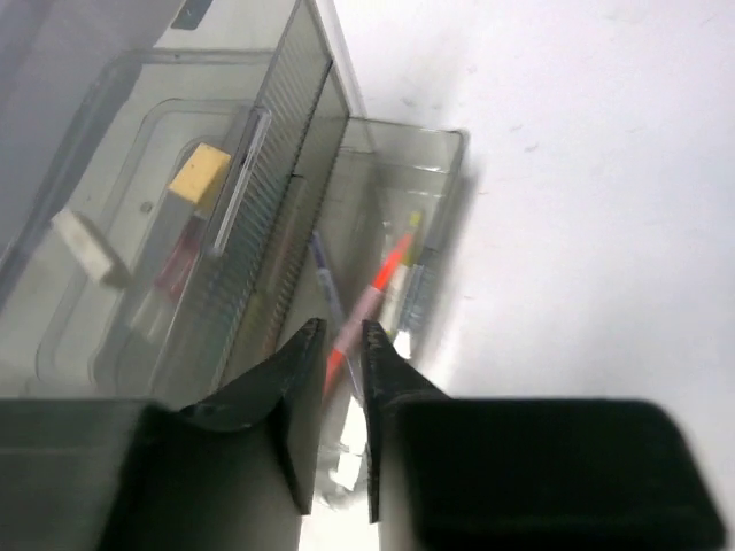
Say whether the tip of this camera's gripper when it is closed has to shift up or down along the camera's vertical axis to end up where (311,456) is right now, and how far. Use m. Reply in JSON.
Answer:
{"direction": "down", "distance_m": 0.032}

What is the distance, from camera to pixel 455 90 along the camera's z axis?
0.37m

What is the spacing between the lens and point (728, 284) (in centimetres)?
28.1

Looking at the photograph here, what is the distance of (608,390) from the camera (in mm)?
276

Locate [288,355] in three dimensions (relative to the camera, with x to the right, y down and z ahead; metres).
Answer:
(-0.017, 0.018, 0.109)

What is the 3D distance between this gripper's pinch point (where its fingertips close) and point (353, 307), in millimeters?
175

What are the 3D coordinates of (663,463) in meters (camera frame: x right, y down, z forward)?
(0.021, 0.013, 0.031)

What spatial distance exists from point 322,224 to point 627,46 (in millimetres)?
279

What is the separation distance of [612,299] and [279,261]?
0.21m

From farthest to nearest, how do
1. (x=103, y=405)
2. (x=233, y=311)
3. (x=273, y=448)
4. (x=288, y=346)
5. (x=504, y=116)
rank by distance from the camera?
1. (x=504, y=116)
2. (x=233, y=311)
3. (x=288, y=346)
4. (x=273, y=448)
5. (x=103, y=405)

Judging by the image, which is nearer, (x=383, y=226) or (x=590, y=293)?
(x=590, y=293)

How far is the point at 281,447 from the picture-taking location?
0.08 m

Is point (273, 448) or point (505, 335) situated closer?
point (273, 448)

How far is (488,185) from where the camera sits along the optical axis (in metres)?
0.34

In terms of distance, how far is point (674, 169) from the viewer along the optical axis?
312 mm

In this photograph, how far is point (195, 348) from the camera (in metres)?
0.19

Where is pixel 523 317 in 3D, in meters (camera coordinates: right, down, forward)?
(0.110, 0.025, 0.301)

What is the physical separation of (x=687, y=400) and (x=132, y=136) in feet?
1.33

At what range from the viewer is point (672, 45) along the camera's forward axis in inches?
13.51

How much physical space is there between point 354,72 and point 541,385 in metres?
0.30

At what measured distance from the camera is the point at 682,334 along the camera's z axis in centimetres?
27.7

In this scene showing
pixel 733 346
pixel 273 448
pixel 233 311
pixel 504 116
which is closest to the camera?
pixel 273 448

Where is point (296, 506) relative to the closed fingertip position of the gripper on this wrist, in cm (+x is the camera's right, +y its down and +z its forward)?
(-0.8, 3.2, -5.3)

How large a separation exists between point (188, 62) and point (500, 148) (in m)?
0.25

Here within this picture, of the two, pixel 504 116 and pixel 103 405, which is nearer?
pixel 103 405

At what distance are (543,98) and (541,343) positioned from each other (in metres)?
0.20

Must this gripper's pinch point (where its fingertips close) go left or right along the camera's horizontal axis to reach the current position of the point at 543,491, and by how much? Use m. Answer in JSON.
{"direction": "right", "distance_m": 0.018}
